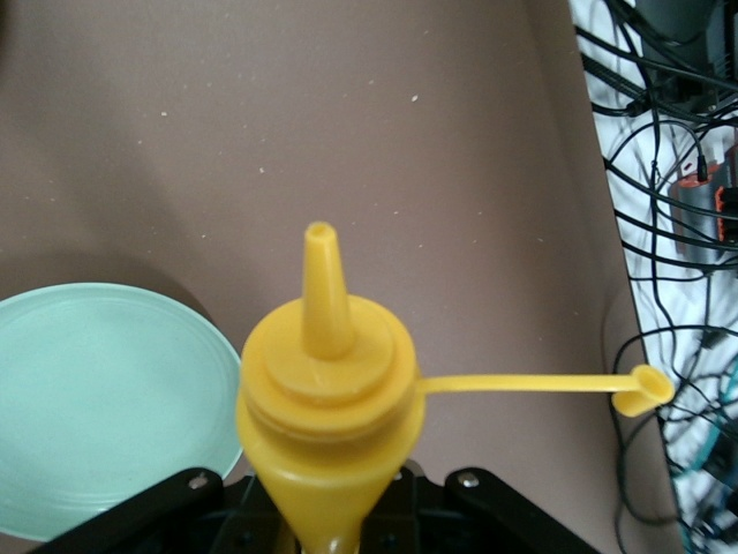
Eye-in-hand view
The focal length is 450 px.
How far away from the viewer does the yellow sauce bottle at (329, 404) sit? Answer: 0.087 metres.
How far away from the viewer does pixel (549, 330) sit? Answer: 0.448 metres.
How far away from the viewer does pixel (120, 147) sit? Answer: 0.282 metres.
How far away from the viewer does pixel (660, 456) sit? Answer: 0.579 metres.
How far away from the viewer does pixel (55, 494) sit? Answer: 0.323 metres.
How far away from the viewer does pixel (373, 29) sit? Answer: 0.312 metres.
